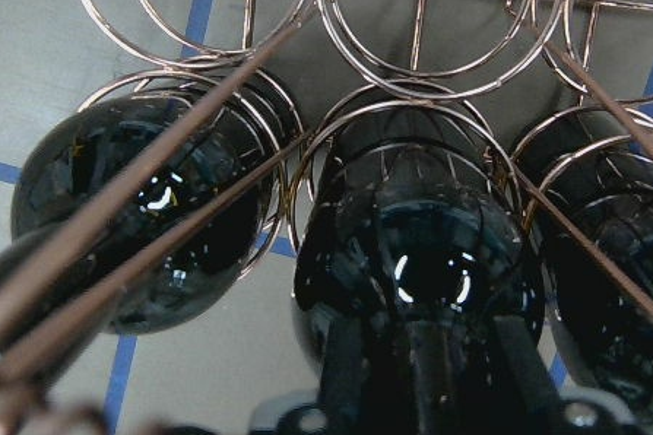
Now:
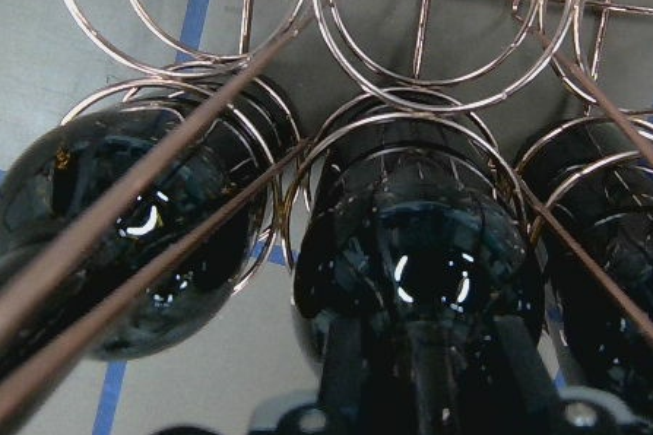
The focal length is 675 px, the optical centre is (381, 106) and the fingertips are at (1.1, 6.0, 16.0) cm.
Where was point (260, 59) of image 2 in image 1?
[265, 49]
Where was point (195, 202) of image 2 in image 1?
[207, 183]
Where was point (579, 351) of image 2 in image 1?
[573, 327]
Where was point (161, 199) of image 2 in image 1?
[175, 180]
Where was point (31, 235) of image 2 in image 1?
[53, 213]
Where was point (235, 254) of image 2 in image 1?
[246, 236]
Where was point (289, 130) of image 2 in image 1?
[293, 121]
